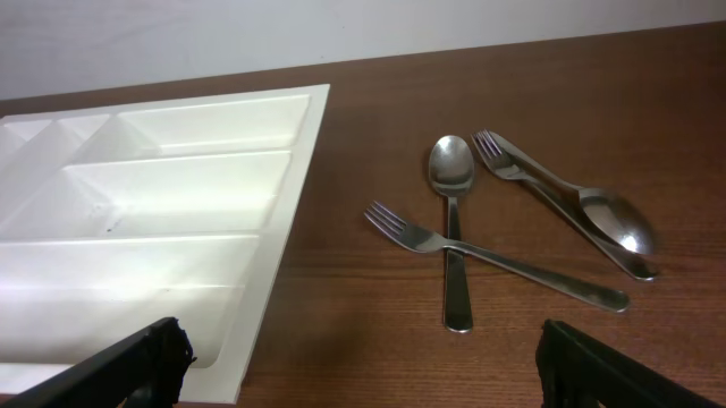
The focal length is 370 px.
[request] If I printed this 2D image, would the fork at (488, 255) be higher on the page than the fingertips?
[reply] yep
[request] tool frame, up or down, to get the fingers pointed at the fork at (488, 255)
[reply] down
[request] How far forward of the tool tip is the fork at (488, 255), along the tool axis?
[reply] 17.0 cm
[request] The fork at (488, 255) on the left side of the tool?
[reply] nope
